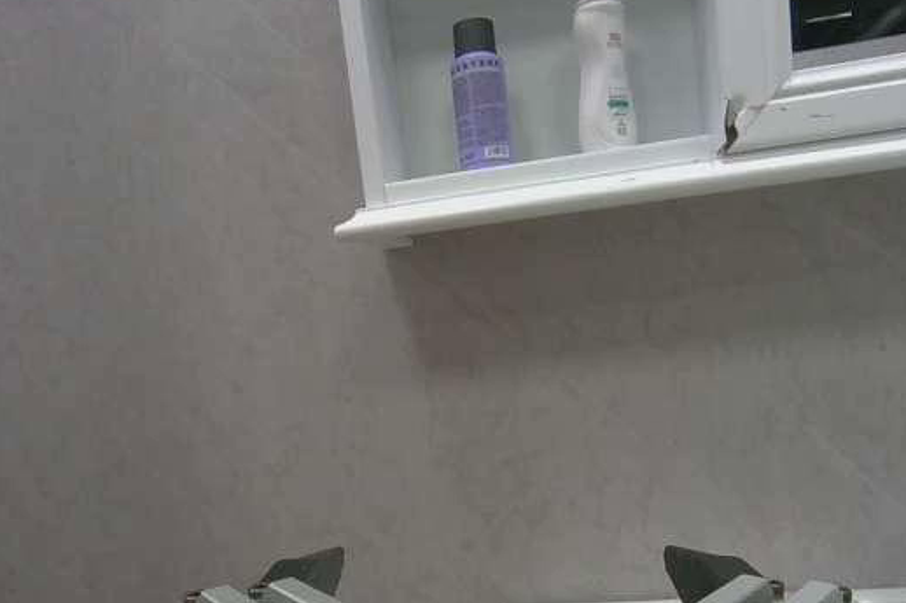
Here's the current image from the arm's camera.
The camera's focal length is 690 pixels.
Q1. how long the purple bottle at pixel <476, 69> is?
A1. 12.0 cm.

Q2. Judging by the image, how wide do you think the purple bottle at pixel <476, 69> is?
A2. 4.4 cm.

